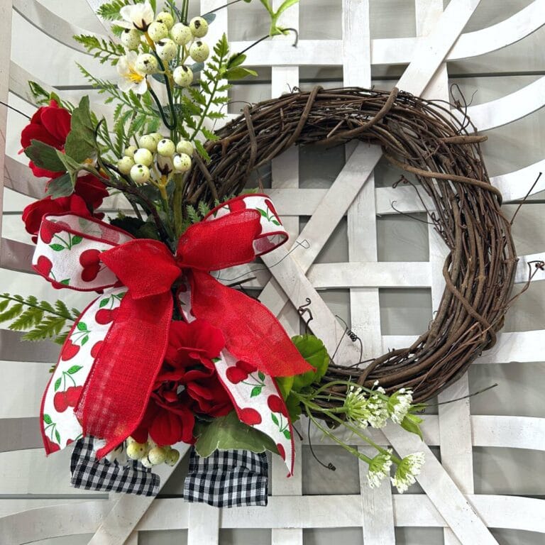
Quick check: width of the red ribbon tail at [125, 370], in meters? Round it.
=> 0.06 m
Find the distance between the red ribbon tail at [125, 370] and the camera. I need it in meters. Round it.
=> 0.77 m
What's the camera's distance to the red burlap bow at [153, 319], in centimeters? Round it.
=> 80 cm
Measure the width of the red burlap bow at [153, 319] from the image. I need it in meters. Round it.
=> 0.27 m
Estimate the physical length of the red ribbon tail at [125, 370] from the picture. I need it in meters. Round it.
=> 0.16 m
